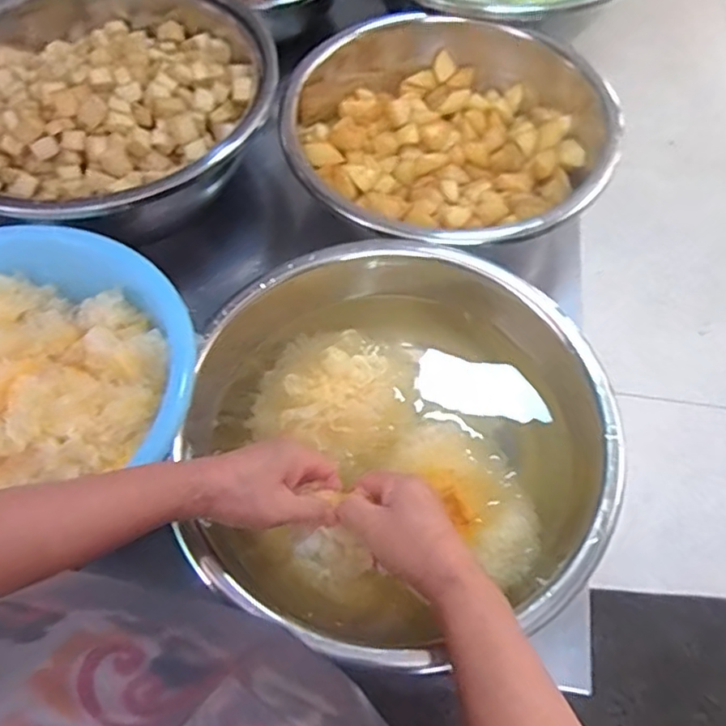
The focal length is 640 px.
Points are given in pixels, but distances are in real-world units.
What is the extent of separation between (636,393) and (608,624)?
0.538 metres

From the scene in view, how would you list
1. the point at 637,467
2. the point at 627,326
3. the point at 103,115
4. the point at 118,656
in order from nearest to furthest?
the point at 118,656
the point at 103,115
the point at 637,467
the point at 627,326

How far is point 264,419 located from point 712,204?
1.863m

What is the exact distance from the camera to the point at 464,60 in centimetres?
87.0

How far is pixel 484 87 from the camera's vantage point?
34.78 inches

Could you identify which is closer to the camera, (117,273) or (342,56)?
(117,273)

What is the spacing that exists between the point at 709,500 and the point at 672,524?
4.25 inches

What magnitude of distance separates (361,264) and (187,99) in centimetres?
32.7

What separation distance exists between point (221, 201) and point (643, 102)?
5.936 feet

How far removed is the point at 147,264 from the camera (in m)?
0.616

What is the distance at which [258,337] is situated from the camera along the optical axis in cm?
65.8

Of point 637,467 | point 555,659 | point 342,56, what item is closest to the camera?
point 555,659

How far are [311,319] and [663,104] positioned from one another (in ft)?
6.402

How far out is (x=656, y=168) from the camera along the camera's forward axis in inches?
78.43

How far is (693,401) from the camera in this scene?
62.37 inches

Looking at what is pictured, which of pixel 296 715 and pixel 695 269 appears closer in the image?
pixel 296 715

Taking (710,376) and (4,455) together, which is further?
(710,376)

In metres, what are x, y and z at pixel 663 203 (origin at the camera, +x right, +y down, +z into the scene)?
(0.906, -0.480, 1.945)

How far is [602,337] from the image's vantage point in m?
1.606

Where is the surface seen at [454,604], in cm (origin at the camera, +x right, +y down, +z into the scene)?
(5.9, 15.7, 41.8)

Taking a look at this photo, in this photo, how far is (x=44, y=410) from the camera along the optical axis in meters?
0.526

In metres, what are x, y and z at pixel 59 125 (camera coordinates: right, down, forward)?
(-0.333, -0.261, 0.706)

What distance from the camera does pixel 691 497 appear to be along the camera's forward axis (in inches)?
58.33
